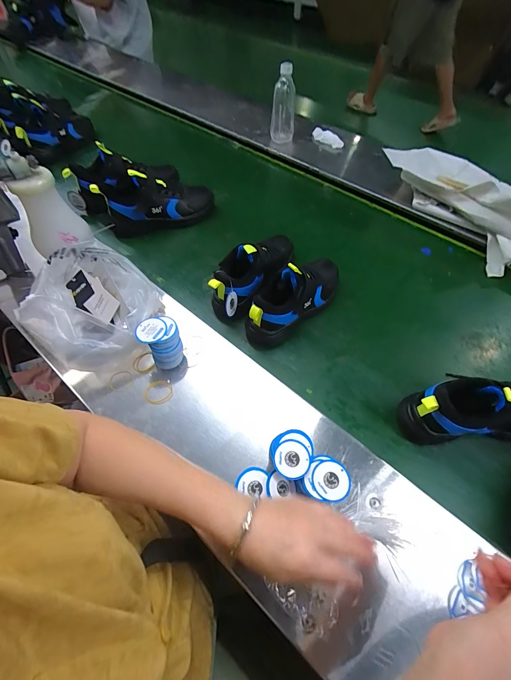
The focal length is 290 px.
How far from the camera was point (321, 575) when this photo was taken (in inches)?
10.67

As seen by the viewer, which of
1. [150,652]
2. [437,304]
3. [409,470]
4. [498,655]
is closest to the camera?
[498,655]

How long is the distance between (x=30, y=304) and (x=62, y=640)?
0.42 metres

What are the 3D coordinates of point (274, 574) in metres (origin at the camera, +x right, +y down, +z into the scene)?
(0.018, 0.225, 0.280)

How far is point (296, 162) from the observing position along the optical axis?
0.84 m

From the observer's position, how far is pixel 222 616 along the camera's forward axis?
53.9cm

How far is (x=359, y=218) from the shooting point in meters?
0.75

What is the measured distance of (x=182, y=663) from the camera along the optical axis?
30.8 centimetres

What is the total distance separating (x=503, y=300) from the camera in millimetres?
613

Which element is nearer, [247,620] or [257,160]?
[247,620]

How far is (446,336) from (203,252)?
54.5 cm

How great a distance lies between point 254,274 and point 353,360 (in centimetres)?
24.3

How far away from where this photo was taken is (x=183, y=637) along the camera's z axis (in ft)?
1.05

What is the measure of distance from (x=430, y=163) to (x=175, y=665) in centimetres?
99.1

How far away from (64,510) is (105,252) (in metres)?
0.41

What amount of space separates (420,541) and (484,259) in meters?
0.60

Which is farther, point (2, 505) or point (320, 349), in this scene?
point (320, 349)

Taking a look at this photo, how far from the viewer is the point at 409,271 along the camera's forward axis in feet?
2.13

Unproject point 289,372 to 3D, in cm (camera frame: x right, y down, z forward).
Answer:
(6.3, 5.9, 53.4)

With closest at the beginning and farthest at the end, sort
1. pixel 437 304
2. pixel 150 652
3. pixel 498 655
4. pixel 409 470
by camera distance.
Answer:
pixel 498 655 → pixel 150 652 → pixel 409 470 → pixel 437 304

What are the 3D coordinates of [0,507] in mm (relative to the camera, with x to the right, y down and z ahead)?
(-170, 112, 195)

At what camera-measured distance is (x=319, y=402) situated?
50.2 cm

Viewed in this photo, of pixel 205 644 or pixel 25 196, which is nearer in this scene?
pixel 205 644
